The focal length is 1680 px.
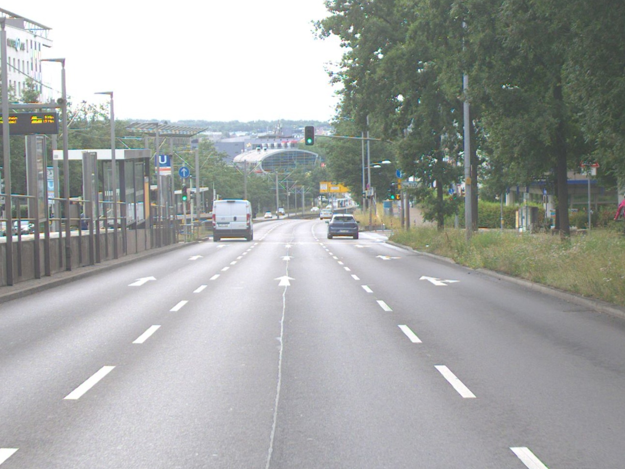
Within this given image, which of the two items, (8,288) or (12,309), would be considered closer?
(12,309)

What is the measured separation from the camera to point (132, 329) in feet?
71.5

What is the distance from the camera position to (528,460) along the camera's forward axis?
10647 millimetres

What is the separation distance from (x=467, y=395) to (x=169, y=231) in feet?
167

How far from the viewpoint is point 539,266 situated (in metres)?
34.9

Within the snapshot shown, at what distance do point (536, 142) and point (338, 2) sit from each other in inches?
875

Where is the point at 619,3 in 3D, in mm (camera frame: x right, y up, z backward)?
(4485, 3353, -24502)

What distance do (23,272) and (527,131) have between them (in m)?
11.7

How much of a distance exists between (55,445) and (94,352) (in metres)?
7.25

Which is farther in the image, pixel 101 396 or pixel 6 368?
pixel 6 368

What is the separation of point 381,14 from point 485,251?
51.8 ft

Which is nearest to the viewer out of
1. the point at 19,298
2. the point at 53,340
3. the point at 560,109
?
the point at 53,340

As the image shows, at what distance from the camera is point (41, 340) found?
65.3 feet

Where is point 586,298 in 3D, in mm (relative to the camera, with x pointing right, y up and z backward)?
(4594, -1070, -28106)

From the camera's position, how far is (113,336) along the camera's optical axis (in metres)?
20.9

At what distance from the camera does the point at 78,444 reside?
11.3 m

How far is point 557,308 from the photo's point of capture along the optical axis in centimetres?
2635

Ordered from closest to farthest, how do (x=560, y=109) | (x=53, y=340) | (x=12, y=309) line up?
(x=53, y=340), (x=12, y=309), (x=560, y=109)

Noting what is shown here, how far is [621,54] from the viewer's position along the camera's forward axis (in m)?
25.8

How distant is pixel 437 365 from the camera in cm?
1727

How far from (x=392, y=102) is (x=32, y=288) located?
2906 cm

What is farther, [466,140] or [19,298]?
[466,140]

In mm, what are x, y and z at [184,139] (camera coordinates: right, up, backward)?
(-5804, 4281, -76199)
